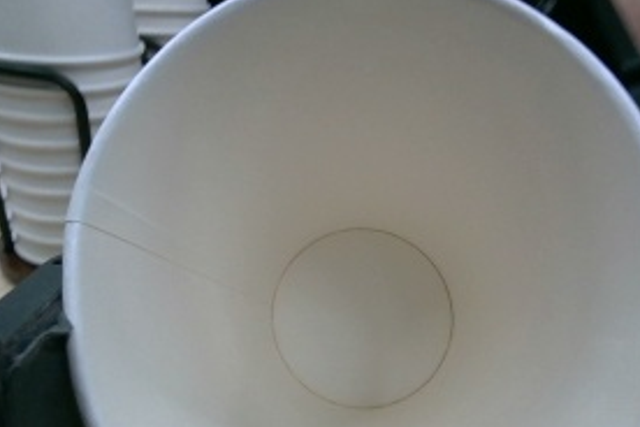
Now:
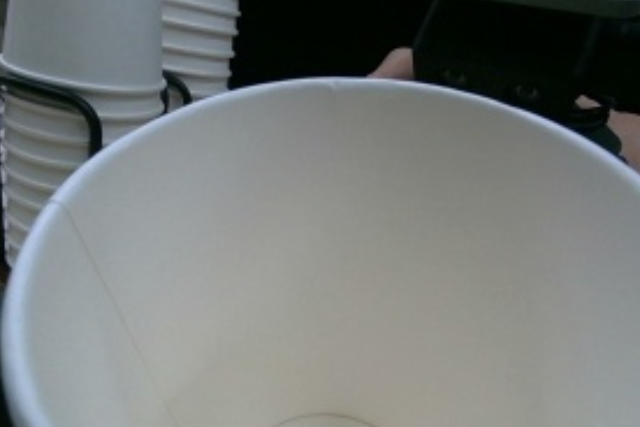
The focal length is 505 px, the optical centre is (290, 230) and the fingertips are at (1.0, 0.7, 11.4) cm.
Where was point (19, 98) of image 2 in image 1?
out of view
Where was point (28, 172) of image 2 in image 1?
[21, 158]
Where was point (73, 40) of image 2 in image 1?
[40, 15]
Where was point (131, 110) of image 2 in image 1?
[113, 79]
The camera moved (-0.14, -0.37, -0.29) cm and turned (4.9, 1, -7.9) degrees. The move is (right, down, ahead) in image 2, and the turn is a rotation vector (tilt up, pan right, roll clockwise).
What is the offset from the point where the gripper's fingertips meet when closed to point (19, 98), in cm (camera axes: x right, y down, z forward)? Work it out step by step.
In image 1: out of view, so can't triangulate
Depth ~ 25.4 cm
Right of the camera = (x - centre x) * depth / focal length = (19 - 290) * 25.4 / 505 = -13.6 cm
Down from the camera = (y - centre y) * depth / focal length = (98 - 230) * 25.4 / 505 = -6.6 cm
From the fingertips = (right, down, depth) - fingertips = (-13.6, -6.6, 25.4) - (1.0, 0.7, 11.4) = (-14.6, -7.3, 14.0) cm
Between the fingers? no
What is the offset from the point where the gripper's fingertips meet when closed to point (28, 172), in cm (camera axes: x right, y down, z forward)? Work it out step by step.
In image 1: (21, 158)
Lens distortion: small
Without the rotation = (21, 158) rotated by (-4.9, -1, 7.9) degrees = (22, 164)
Shift in y = 164 - 172 = -8 px, too small to triangulate
Depth ~ 26.7 cm
Right of the camera = (x - centre x) * depth / focal length = (28 - 290) * 26.7 / 505 = -13.9 cm
Down from the camera = (y - centre y) * depth / focal length = (172 - 230) * 26.7 / 505 = -3.1 cm
From the fingertips = (right, down, depth) - fingertips = (-13.9, -3.1, 26.7) - (1.0, 0.7, 11.4) = (-14.9, -3.8, 15.3) cm
Between the fingers? no
